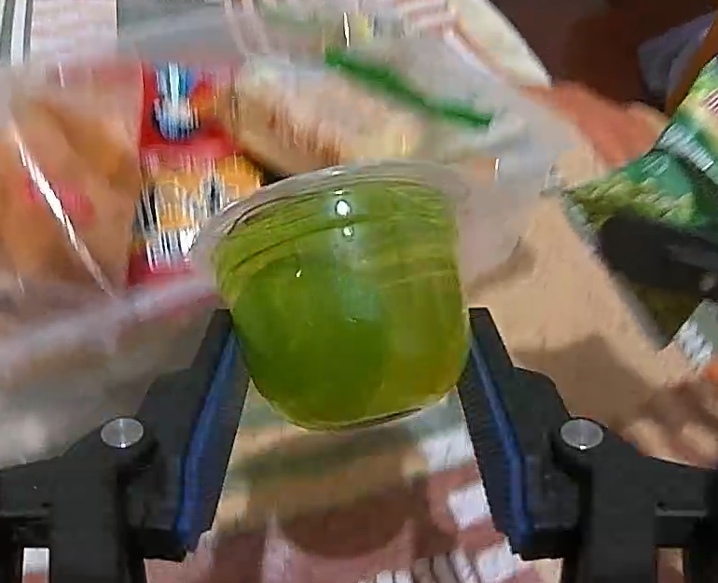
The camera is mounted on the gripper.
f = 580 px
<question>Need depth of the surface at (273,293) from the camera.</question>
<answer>The depth is 10.2 centimetres.</answer>
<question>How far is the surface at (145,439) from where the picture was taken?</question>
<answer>It's roughly 7.8 centimetres from the lens.</answer>
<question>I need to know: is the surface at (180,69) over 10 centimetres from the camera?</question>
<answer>Yes</answer>
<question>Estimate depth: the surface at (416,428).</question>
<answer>The camera is 21.3 centimetres from the surface at (416,428).</answer>
